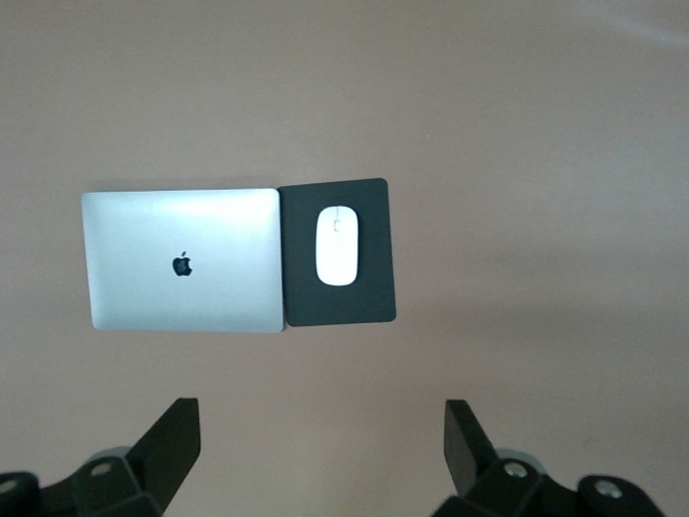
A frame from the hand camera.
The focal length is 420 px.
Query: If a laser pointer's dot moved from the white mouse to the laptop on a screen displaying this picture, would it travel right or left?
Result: left
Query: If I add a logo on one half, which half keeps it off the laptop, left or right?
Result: right
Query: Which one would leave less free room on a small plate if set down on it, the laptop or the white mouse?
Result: the laptop
